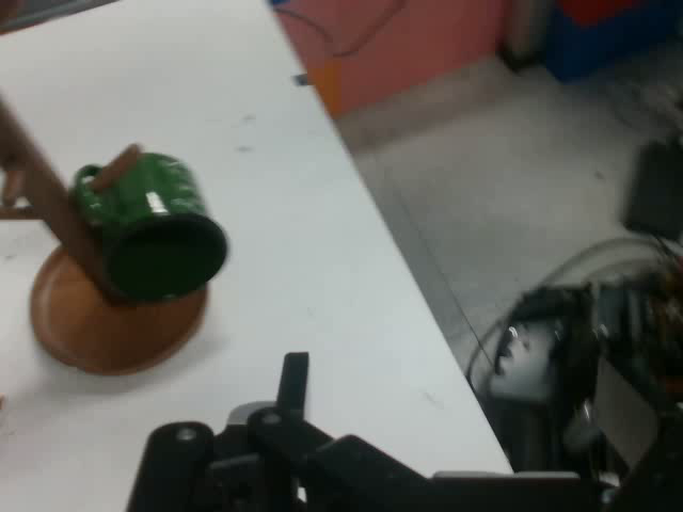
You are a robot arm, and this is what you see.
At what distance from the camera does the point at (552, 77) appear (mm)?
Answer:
1465 mm
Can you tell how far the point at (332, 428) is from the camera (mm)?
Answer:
492 mm
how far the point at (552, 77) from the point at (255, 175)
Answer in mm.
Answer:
1063 mm
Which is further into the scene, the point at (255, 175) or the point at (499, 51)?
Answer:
The point at (499, 51)
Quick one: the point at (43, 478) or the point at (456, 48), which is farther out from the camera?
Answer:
The point at (456, 48)
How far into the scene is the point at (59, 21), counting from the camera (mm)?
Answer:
736 mm
